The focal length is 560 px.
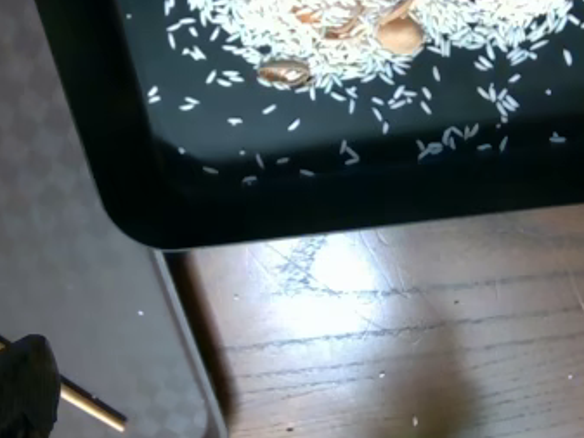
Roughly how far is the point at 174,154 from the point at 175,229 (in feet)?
0.122

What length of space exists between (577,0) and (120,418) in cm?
30.7

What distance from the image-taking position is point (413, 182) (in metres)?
0.231

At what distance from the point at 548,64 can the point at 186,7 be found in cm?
14.6

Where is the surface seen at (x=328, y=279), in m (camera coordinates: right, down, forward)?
(0.018, 0.029, 0.273)

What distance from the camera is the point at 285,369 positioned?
0.985 feet

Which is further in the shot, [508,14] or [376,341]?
[376,341]

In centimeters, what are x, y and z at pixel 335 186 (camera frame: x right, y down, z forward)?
(1.9, -1.4, 24.2)

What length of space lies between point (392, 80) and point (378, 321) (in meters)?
0.120

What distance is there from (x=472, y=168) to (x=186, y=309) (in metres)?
0.157

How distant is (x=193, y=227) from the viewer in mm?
238

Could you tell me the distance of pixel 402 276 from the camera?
0.266 meters

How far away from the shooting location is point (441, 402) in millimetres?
295

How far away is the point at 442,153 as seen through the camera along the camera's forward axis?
9.22 inches

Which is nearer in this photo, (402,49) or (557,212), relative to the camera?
(402,49)

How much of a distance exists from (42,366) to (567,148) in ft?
0.681

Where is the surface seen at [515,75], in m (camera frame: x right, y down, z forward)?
(0.089, -0.057, 0.215)

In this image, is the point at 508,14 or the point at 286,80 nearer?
the point at 508,14

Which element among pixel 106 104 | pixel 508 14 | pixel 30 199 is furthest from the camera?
pixel 30 199

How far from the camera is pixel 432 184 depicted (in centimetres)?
22.8

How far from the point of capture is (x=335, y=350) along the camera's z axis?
0.290 meters

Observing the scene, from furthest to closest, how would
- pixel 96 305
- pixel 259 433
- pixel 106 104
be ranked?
pixel 259 433 → pixel 96 305 → pixel 106 104

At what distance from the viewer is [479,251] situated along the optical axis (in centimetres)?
25.5
